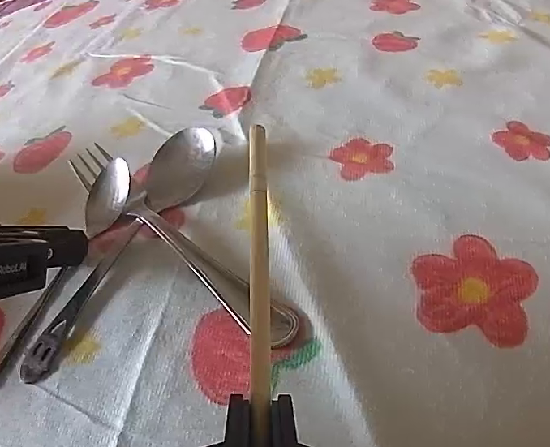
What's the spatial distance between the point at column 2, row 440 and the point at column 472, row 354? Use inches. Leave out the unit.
8.0
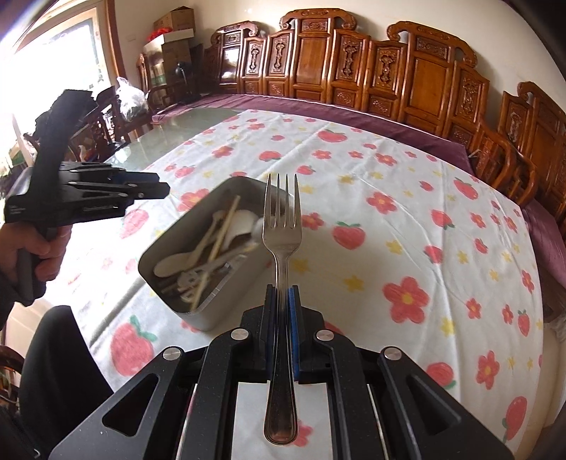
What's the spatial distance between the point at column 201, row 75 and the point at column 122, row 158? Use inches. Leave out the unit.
57.6
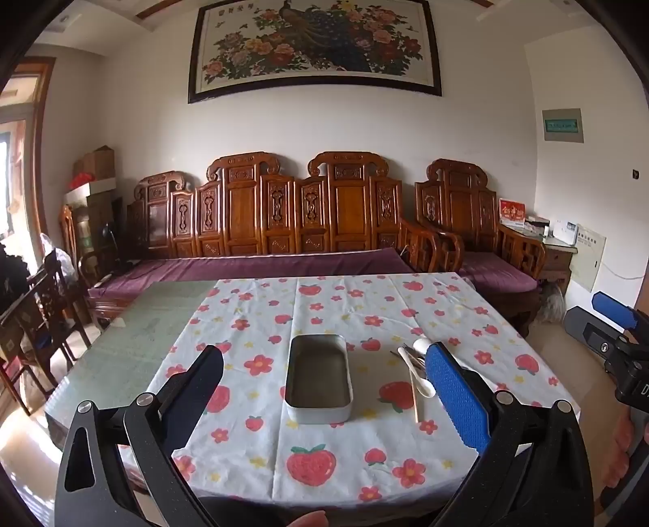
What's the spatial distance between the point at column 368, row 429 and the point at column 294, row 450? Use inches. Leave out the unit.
5.4
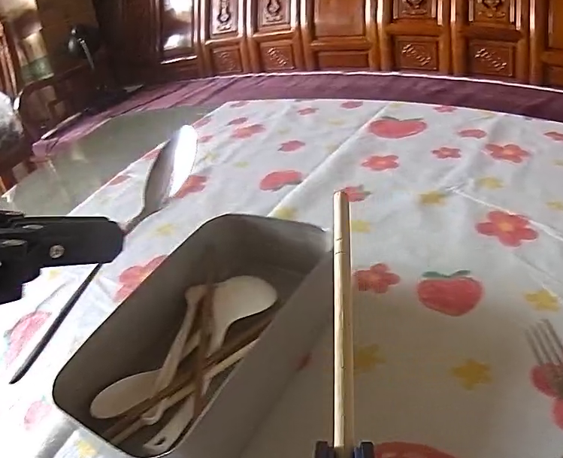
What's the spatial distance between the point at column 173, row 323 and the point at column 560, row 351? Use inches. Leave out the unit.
11.4
